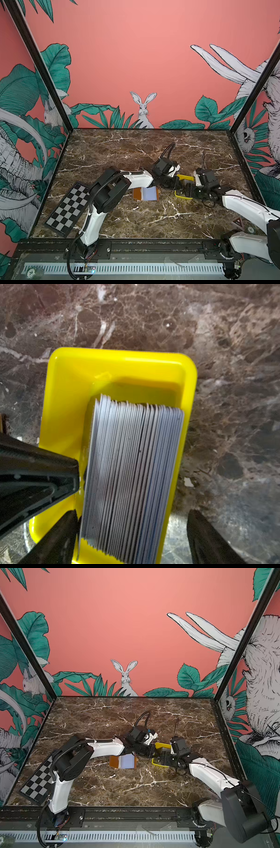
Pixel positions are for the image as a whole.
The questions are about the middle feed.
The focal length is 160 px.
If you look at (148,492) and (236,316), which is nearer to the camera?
(148,492)

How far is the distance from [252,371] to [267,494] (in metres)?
0.08

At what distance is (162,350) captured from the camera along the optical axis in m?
0.13

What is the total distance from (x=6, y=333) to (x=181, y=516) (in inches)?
9.85

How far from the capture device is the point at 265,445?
0.11 meters

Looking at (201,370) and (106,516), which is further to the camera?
(201,370)

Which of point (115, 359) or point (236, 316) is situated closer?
point (115, 359)

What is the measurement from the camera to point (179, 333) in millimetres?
124

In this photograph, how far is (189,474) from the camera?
4.74 inches

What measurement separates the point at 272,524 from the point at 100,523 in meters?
0.11

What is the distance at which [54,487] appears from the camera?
0.284 feet

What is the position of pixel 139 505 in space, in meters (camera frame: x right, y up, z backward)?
(0.000, -0.041, -0.083)

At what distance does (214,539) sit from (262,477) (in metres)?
0.07

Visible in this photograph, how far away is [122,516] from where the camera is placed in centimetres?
8.6

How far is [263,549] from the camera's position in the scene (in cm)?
10.8

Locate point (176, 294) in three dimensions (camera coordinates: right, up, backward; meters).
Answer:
(0.028, 0.092, -0.124)

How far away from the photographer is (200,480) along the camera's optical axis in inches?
4.65

